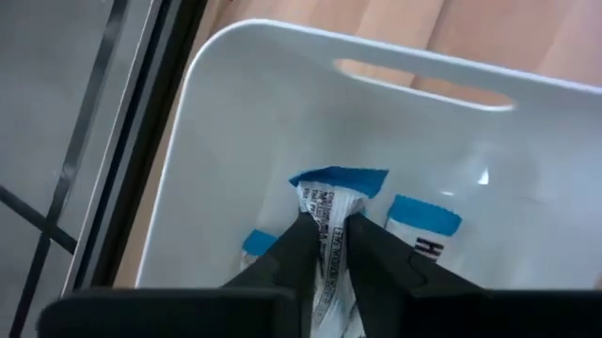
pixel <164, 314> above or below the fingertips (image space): Below
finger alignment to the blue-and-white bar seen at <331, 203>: Left 0.001m; up 0.013m
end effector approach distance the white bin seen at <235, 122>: 0.028m
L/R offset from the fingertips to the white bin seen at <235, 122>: Left 0.038m
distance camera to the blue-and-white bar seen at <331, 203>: 0.097m
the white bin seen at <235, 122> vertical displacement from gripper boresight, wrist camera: Up 0.032m
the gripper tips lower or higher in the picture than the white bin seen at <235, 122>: Lower
